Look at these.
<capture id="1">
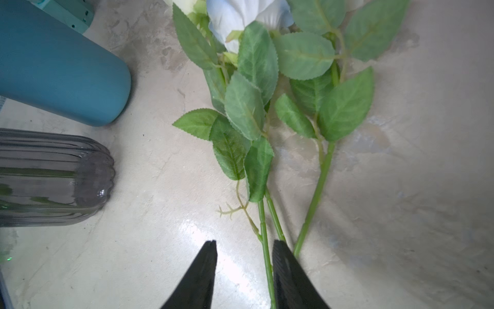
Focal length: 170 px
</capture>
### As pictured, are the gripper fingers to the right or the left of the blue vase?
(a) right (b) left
(a)

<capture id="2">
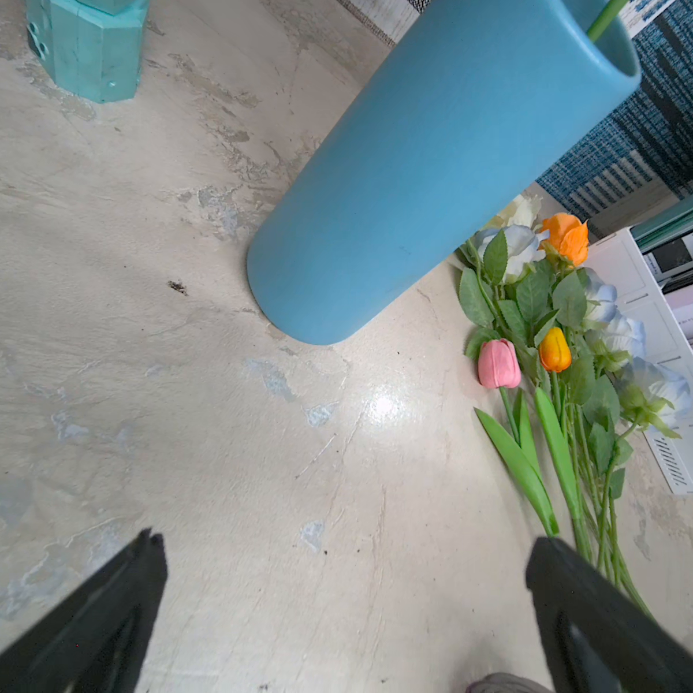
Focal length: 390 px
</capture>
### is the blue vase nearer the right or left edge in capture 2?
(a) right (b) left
(a)

